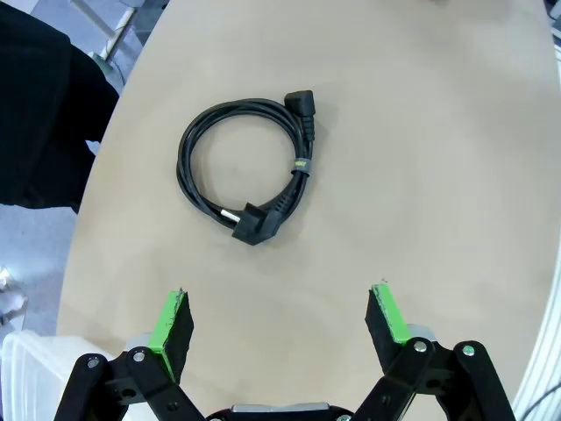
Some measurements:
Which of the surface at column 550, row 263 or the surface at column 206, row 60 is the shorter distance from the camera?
surface at column 550, row 263
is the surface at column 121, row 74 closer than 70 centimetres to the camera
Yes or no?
no
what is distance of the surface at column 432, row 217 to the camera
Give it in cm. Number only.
29.9
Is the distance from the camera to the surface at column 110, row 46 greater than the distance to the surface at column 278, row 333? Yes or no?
yes
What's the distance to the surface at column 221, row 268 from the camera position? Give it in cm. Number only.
32.7
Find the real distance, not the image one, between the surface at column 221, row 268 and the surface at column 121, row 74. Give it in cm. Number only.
165.9
